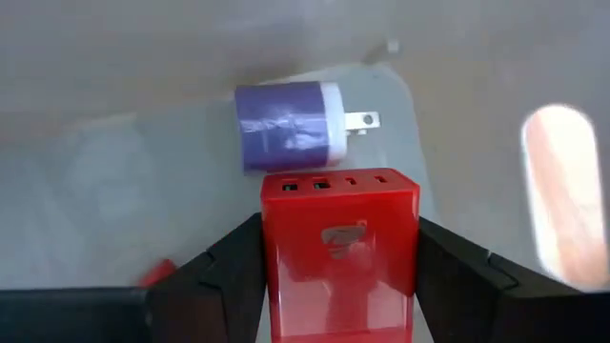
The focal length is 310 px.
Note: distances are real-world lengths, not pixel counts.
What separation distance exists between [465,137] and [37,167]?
0.186 m

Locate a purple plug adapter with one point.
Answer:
(291, 126)

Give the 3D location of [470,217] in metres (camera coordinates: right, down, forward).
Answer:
(0.089, 0.024, 0.167)

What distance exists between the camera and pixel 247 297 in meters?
0.075

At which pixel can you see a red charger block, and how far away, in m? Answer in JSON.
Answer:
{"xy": [338, 250], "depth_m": 0.083}

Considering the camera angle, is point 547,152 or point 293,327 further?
point 547,152

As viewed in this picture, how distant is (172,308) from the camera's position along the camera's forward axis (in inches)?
1.66

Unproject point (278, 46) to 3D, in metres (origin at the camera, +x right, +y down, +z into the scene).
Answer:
(-0.012, -0.052, 0.127)

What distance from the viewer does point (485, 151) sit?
166 mm

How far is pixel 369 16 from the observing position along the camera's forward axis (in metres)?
0.138

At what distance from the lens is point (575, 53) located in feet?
0.587

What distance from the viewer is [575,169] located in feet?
0.618

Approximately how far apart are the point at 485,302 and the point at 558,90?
6.91 inches

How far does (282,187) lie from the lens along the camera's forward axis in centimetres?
8.7

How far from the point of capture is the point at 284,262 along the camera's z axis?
8.2cm

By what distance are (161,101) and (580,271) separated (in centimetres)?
26.3

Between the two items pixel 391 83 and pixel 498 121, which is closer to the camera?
pixel 391 83

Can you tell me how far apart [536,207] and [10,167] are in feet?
0.820

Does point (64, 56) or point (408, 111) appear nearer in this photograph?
point (64, 56)
